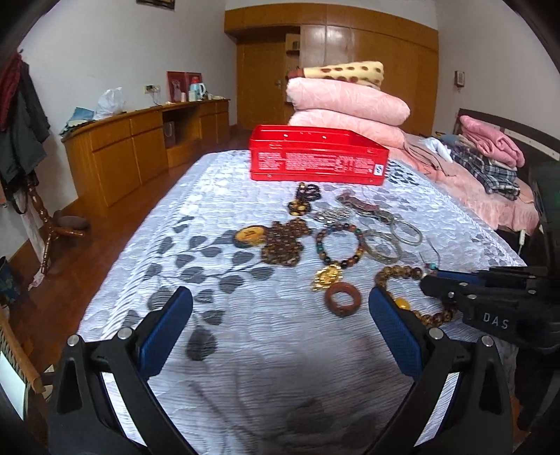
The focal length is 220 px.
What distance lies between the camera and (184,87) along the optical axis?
85.10 inches

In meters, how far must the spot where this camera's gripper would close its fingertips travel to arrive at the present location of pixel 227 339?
0.051

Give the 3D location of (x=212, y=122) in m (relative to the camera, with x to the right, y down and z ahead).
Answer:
(-0.847, -1.326, 2.330)

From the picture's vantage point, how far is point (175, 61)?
1.818m

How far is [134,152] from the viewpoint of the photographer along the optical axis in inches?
50.51

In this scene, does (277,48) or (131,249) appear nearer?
(131,249)

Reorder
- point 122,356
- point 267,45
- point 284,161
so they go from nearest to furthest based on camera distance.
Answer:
point 122,356, point 284,161, point 267,45

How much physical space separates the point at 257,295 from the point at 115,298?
0.128m

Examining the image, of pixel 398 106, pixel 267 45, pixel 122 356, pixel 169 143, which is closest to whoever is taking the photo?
pixel 122 356

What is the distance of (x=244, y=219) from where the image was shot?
250 mm

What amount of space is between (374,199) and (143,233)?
32.9cm

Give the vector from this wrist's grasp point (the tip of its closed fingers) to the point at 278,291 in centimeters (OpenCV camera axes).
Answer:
(-0.2, 1.3, 3.4)

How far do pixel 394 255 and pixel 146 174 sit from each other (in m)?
1.831

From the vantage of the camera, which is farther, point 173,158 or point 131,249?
point 173,158

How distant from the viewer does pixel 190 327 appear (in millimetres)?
131

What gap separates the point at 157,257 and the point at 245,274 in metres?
0.094

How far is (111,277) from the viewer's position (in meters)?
0.159

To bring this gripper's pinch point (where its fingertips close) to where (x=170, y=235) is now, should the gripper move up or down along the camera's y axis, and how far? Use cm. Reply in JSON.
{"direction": "up", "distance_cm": 2.9}

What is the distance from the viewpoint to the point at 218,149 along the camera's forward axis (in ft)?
7.912

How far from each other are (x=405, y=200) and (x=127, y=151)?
1701 mm

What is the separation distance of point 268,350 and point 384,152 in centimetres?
35.1

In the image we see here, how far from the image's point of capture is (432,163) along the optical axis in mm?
812

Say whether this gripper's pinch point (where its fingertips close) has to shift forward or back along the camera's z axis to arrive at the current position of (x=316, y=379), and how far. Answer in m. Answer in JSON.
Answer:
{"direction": "back", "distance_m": 0.026}

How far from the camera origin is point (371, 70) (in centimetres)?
84.2

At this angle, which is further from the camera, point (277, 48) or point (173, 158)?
point (277, 48)

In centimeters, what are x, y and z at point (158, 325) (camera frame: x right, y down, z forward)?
(-4.9, 3.8, 7.0)

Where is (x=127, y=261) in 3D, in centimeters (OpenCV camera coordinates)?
(-15.8, 3.3, 17.9)
